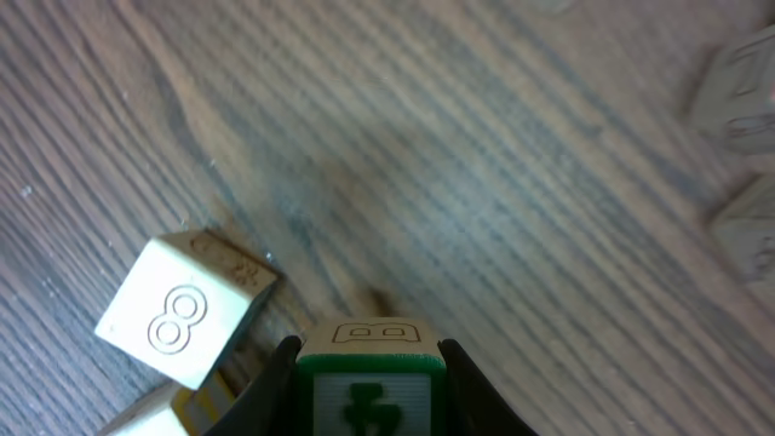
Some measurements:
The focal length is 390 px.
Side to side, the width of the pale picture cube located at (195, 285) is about 3.0 cm.
